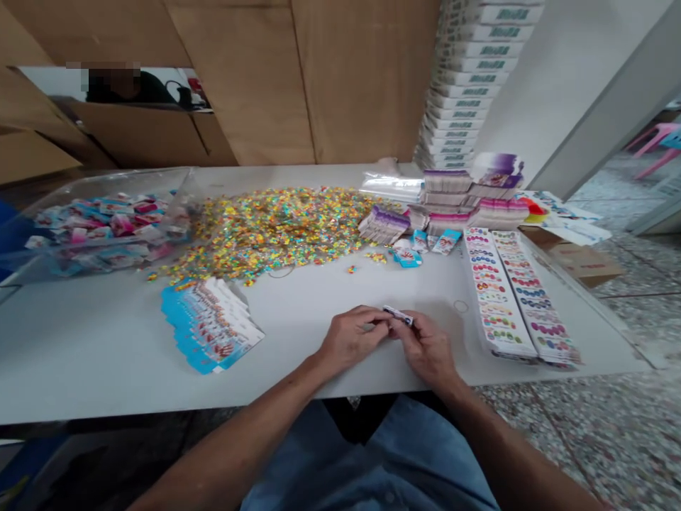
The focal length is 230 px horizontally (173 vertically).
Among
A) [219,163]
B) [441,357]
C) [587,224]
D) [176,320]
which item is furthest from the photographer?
[219,163]

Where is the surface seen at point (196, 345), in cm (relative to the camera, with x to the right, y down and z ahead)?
(-24.4, 20.5, 40.5)

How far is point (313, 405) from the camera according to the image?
42.2 cm

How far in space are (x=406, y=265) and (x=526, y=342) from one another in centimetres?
28.1

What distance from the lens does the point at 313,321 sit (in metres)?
0.439

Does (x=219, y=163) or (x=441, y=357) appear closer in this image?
(x=441, y=357)

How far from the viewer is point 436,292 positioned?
47.0 centimetres

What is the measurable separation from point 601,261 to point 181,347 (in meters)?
1.770

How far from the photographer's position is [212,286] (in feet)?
1.644

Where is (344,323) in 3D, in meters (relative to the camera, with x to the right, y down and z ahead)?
(0.008, 0.130, 0.323)

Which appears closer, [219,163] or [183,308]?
[183,308]

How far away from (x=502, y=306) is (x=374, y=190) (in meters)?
0.639

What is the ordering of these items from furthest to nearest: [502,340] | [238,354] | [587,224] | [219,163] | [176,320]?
[219,163] → [587,224] → [176,320] → [238,354] → [502,340]

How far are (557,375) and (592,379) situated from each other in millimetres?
951

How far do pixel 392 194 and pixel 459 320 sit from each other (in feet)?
1.962

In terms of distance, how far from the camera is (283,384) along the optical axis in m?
0.298

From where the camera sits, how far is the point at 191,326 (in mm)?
432

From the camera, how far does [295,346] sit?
0.404 meters

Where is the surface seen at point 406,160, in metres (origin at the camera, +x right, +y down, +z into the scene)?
(0.330, -0.618, 1.088)

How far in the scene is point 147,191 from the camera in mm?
758

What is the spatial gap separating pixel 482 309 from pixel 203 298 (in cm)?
53.2

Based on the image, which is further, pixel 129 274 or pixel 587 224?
pixel 587 224

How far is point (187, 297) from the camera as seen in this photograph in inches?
18.93
